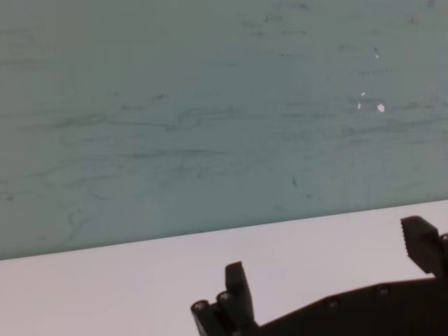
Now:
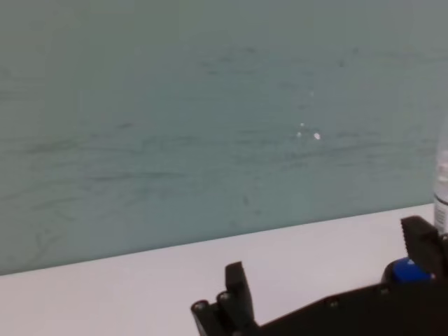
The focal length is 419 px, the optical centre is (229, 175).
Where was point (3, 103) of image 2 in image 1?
[28, 73]
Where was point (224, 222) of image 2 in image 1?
[268, 207]
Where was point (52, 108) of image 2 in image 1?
[79, 77]
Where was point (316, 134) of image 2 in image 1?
[379, 106]
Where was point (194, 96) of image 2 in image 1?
[235, 62]
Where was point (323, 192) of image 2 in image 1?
[387, 175]
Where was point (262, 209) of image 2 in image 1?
[313, 193]
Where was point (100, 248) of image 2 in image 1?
[133, 231]
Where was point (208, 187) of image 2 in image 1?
[250, 167]
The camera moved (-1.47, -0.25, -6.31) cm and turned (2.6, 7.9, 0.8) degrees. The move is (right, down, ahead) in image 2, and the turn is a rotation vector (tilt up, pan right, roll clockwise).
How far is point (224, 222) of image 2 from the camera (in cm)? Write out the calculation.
Match in image 1: (268, 207)
Lens distortion: small
Without the rotation = (268, 207) rotated by (-2.6, -7.9, -0.8) degrees = (211, 226)
Shift in x = 211 - 224 = -13 px
Pixels from centre = 211 - 229 = -18 px
Depth = (focal length * move right - pixels from centre * move ahead) / shift = (419 * (-1.47) - (-18) * (-6.31)) / (-13) = (-615.93 - 113.58) / (-13) = -729.51 / (-13) = 56.1 cm
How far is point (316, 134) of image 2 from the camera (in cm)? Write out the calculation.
Match in image 1: (379, 106)
Lens distortion: small
Without the rotation = (379, 106) rotated by (-2.6, -7.9, -0.8) degrees = (315, 126)
Shift in y = 126 - 134 = -8 px, too small to triangulate
Depth by eye: about 57.0 cm
